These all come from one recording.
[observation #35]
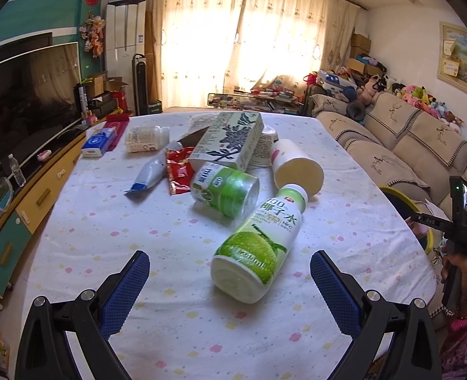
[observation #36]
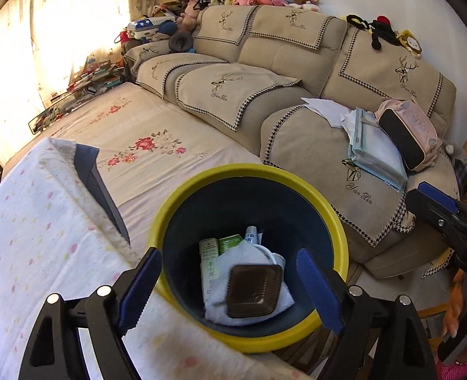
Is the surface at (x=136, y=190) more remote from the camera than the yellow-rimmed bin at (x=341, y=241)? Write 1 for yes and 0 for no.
1
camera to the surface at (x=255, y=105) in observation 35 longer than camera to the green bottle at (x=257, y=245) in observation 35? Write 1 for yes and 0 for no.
1
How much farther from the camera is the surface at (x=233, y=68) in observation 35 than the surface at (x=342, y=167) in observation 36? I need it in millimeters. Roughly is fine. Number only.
1814
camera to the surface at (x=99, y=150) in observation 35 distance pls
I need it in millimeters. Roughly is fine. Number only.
317
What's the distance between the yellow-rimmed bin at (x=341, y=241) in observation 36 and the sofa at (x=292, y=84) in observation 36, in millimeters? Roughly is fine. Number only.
1049
